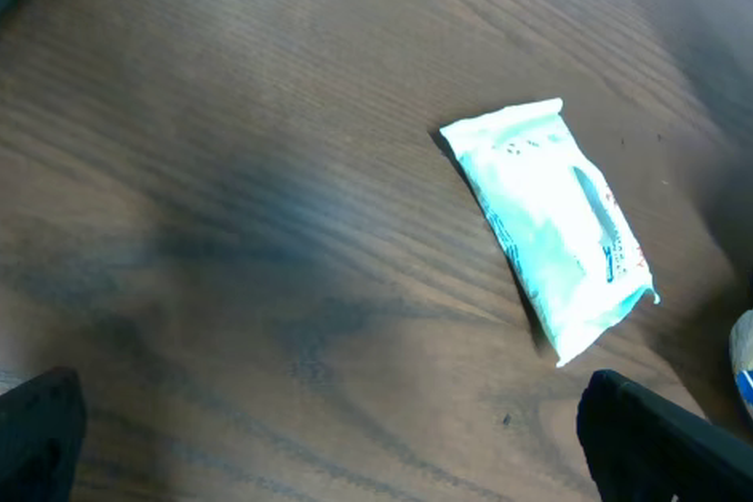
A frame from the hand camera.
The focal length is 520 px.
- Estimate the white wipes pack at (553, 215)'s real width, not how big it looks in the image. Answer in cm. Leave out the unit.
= 6.0
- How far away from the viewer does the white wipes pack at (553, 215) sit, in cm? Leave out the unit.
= 24.4
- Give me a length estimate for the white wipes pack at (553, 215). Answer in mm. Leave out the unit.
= 119
